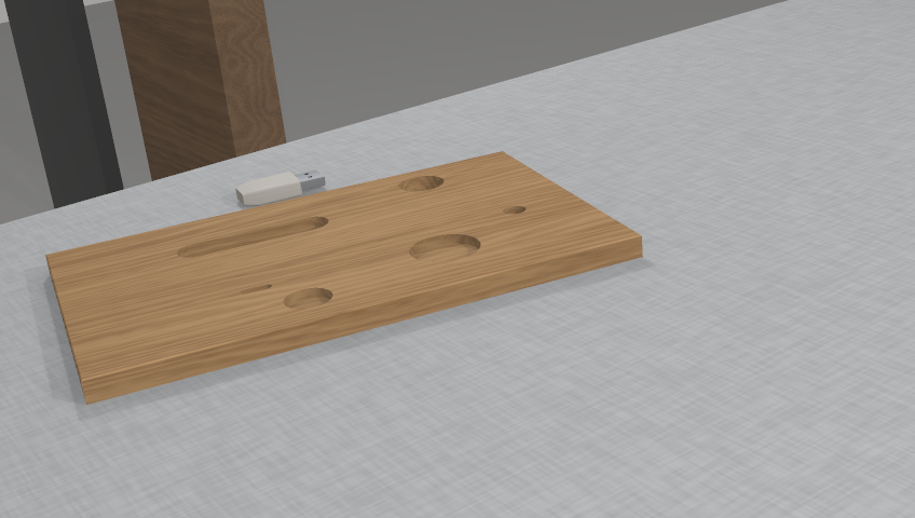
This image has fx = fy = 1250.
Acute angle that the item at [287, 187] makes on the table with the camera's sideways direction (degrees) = 25
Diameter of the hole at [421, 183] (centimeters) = 2
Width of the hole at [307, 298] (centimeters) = 2
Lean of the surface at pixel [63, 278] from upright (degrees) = 90
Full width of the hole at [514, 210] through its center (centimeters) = 1
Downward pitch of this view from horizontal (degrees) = 23
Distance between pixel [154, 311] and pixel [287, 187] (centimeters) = 13
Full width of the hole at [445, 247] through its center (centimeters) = 3
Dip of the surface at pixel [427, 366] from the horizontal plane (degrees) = 0
